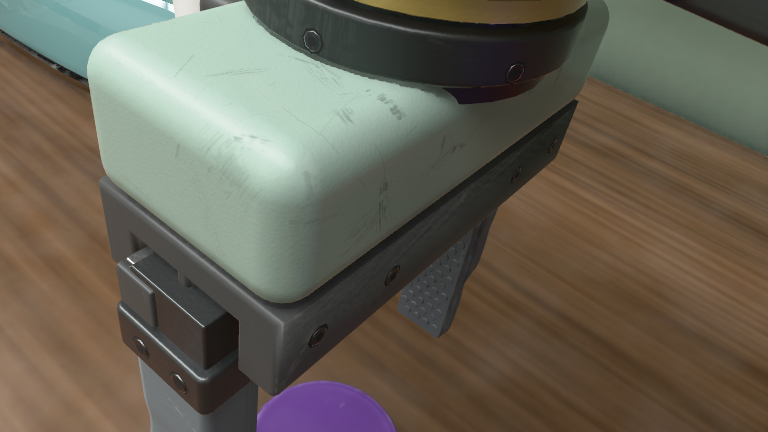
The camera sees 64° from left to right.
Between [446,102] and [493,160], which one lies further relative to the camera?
[493,160]

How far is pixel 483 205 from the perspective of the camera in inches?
5.60

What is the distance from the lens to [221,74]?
3.49 inches

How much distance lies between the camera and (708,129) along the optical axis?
1.867 ft

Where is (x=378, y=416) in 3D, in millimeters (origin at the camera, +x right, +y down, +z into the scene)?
(-2, 76, 233)

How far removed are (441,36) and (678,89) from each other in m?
0.56

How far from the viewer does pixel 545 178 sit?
0.45 m

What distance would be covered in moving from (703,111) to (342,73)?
0.56 meters

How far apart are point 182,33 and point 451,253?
0.13 metres

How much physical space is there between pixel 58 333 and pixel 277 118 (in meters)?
0.25

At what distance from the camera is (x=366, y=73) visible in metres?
0.10

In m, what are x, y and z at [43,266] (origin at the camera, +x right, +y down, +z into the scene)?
(-0.173, 0.026, 0.313)

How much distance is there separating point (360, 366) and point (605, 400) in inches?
4.85

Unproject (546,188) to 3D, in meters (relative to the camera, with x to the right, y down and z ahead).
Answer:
(0.117, -0.020, 0.442)

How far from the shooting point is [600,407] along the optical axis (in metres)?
0.30

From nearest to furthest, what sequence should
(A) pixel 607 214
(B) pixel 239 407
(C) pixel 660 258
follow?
(B) pixel 239 407 → (C) pixel 660 258 → (A) pixel 607 214

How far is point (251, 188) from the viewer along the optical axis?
0.259 feet

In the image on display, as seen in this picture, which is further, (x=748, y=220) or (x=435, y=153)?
(x=748, y=220)

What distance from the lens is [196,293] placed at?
105mm

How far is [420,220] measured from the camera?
11.5 centimetres

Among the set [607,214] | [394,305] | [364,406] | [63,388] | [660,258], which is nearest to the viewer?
[364,406]

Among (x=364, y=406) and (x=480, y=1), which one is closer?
(x=480, y=1)

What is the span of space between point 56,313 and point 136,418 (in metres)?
0.07
